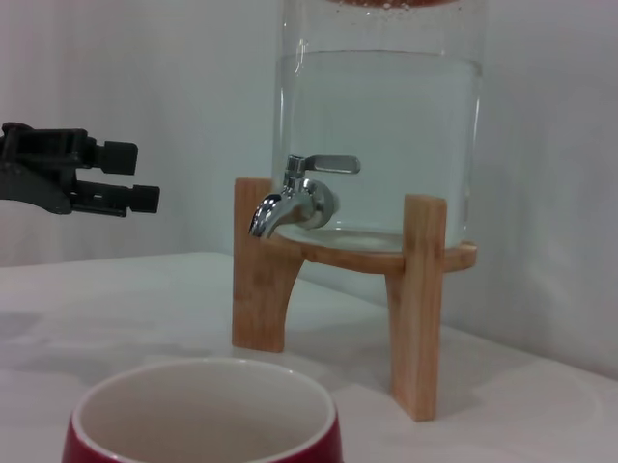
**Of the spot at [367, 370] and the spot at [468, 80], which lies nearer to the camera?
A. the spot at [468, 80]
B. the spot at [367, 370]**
A

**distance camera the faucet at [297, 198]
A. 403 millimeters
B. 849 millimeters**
A

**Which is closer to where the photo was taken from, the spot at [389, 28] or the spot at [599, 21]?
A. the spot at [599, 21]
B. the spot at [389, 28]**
B

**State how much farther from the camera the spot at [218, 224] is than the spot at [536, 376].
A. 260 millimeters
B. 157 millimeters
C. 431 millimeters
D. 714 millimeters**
C

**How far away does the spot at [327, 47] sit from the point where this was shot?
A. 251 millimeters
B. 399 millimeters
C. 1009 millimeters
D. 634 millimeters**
B

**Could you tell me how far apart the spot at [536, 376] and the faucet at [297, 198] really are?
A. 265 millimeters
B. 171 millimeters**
A

